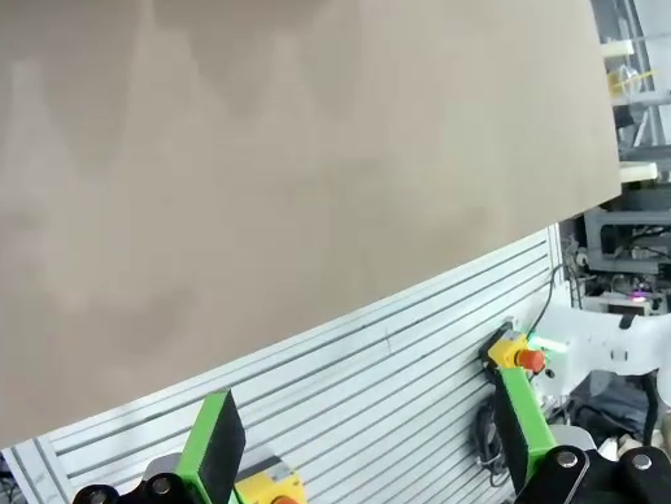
The z-distance from the camera to the point at (453,107) is 53.9 cm.
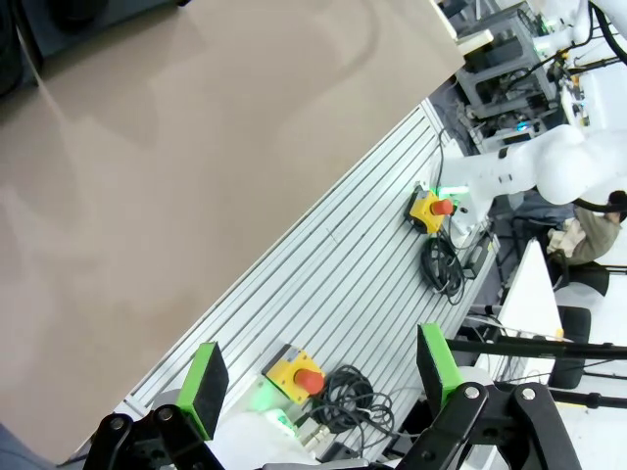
The z-distance from the camera to the point at (72,82) is 32.4 cm.
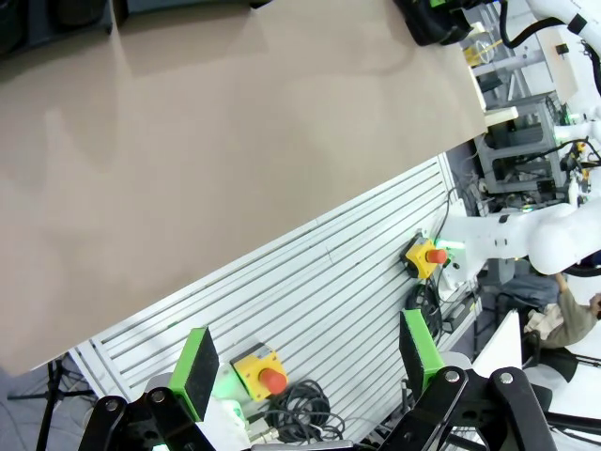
The z-distance from the camera to the point at (324,188) is 53.7 cm.
